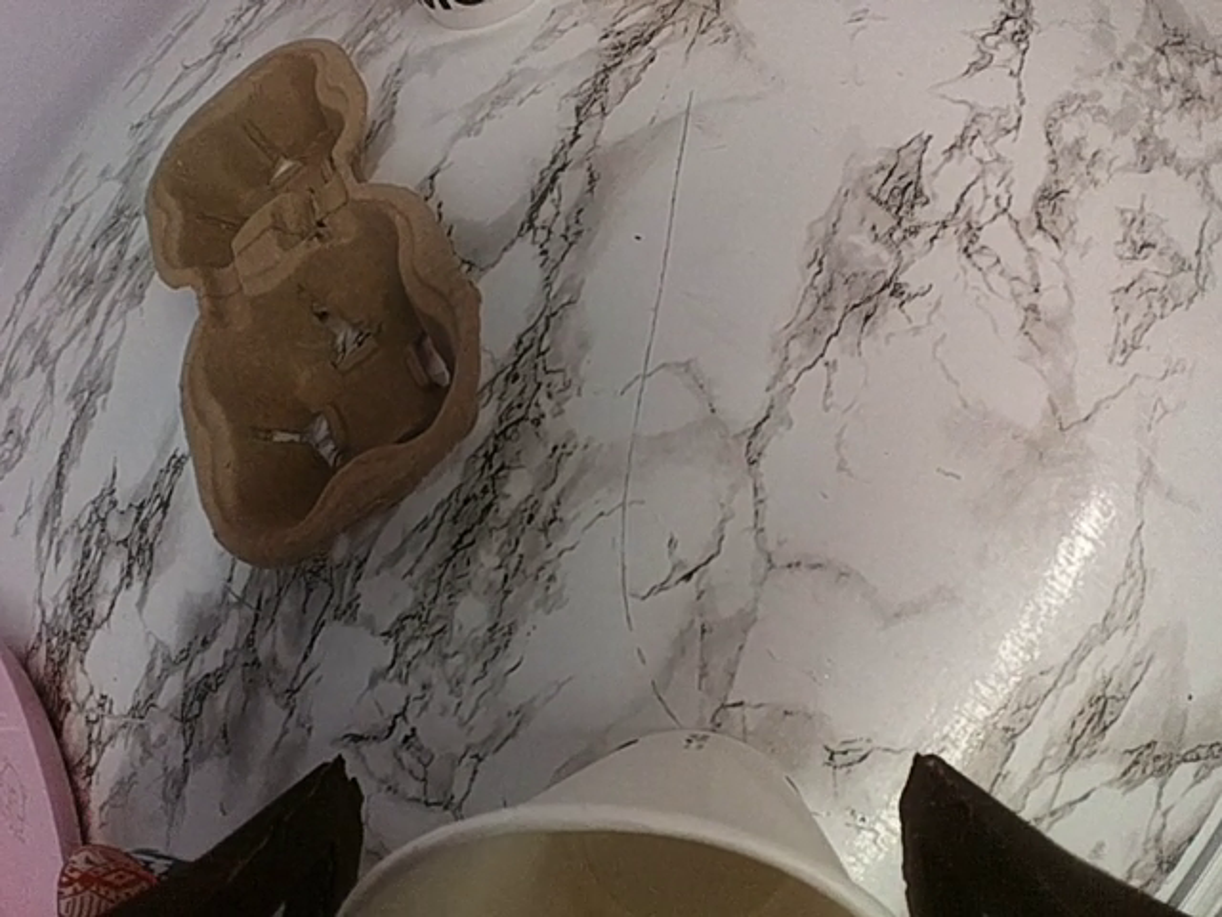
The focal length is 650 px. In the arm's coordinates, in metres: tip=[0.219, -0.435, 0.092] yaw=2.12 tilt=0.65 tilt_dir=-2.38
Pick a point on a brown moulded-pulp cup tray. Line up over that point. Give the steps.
Brown moulded-pulp cup tray: at (333, 362)
Going straight down, the gripper lands at: (677, 719)
Gap right in the image ≈ -0.116 m
Gap up in the image ≈ 0.115 m
Image right, in the arm's axes = (cos(yaw), sin(yaw)) = (cos(2.12), sin(2.12)) = (-0.522, 0.853)
Image up, in the arm's axes = (-sin(yaw), cos(yaw)) = (-0.853, -0.522)
Move = gap right × image right + gap up × image up = -0.116 × (-0.522, 0.853) + 0.115 × (-0.853, -0.522) = (-0.038, -0.159) m
Goal = tip + move = (0.219, -0.435) + (-0.038, -0.159) = (0.181, -0.594) m
Length of the move = √((-0.038)² + (-0.159)²) = 0.163 m
Lined up already (within 0.02 m)? 0.163 ≥ 0.02, so no
